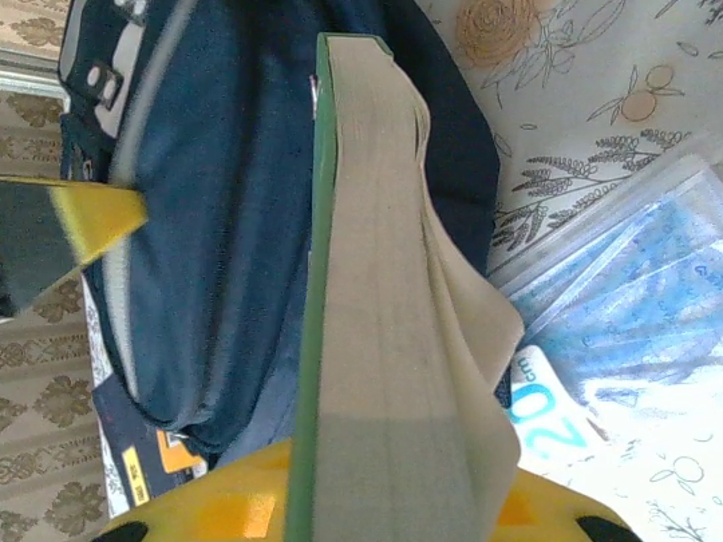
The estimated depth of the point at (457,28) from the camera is 240mm.
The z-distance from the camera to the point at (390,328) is 68mm.
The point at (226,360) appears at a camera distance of 241mm.
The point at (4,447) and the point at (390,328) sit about 765mm from each other.
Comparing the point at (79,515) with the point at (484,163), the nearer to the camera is the point at (484,163).
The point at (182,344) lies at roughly 249mm from the camera.
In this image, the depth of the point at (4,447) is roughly 647mm.
